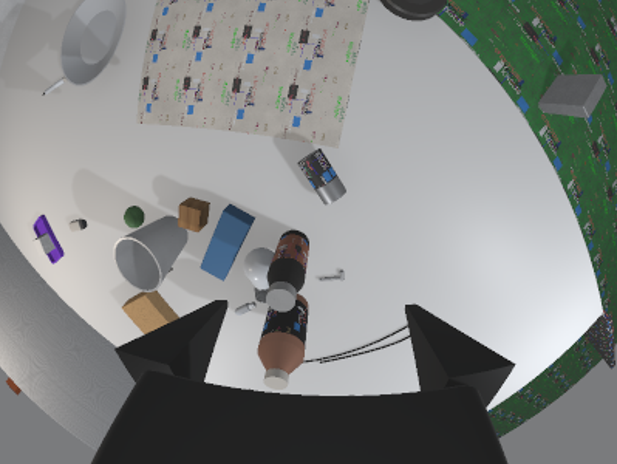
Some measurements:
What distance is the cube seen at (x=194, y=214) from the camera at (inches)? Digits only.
13.2
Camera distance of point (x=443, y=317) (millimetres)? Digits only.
424
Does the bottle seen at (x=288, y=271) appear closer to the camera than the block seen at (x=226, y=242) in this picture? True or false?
True.
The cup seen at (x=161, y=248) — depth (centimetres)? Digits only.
30.4
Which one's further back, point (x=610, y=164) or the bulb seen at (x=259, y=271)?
point (x=610, y=164)
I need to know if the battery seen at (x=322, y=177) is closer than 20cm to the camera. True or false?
False.
